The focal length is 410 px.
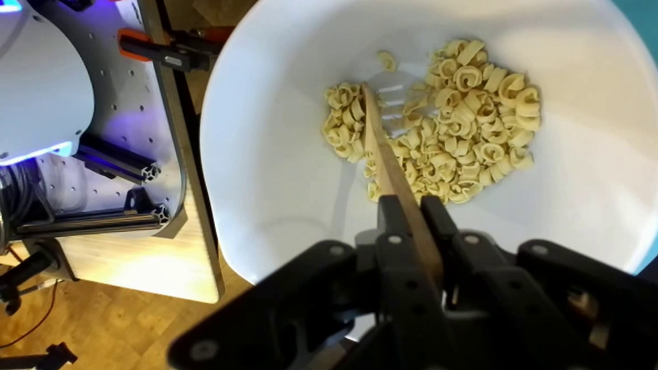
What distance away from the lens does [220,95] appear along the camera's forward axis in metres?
0.26

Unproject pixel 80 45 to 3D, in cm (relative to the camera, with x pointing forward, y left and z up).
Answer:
(47.5, 28.1, 15.8)

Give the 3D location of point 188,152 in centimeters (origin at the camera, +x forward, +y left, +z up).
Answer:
(51.0, 17.2, 3.9)

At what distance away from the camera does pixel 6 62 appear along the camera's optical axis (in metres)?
0.40

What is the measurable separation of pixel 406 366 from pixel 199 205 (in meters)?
0.51

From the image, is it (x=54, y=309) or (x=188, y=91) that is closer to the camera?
(x=188, y=91)

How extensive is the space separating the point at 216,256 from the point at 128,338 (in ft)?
6.64

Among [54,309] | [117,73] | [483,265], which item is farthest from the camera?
[54,309]

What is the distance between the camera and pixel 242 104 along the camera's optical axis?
0.28m

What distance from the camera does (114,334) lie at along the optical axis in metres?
2.27

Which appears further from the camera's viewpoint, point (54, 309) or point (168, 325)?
point (54, 309)

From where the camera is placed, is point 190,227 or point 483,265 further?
point 190,227

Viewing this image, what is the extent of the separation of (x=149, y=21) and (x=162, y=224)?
0.811ft

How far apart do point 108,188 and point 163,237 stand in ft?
0.32

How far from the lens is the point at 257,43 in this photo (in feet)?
0.82

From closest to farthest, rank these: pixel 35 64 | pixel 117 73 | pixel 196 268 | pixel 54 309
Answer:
pixel 35 64, pixel 117 73, pixel 196 268, pixel 54 309

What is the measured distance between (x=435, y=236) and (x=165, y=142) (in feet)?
1.40

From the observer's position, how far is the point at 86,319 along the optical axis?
7.580 ft

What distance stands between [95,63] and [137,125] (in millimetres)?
80

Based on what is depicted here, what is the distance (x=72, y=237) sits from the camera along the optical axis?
65.8 cm

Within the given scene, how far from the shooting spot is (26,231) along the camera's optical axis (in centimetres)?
63.1

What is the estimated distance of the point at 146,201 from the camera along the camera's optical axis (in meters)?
0.54

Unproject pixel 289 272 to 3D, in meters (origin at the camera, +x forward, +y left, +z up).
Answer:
(0.111, 0.010, -0.023)
